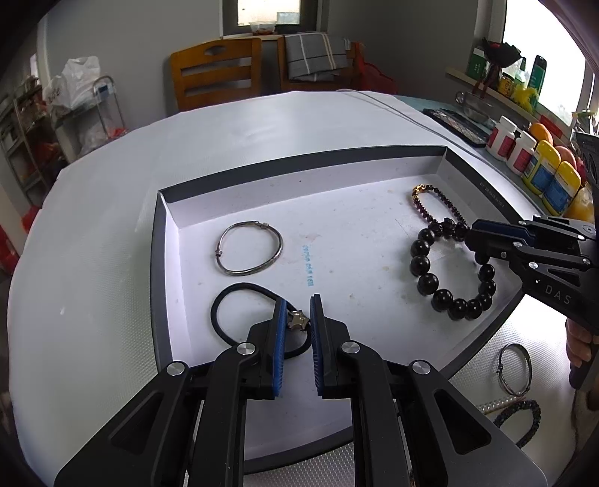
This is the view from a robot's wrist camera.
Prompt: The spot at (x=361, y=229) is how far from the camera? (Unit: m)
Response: The camera is 0.174 metres from the spot at (x=361, y=229).

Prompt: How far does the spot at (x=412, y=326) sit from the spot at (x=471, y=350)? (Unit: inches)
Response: Best guess: 1.7 inches.

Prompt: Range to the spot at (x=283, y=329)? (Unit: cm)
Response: Estimated at 9.3 centimetres.

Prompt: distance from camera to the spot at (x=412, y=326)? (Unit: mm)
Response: Approximately 126 millimetres.

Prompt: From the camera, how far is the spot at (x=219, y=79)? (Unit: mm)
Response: Roughly 781 millimetres from the viewpoint.

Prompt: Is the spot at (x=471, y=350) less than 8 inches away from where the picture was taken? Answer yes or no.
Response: yes

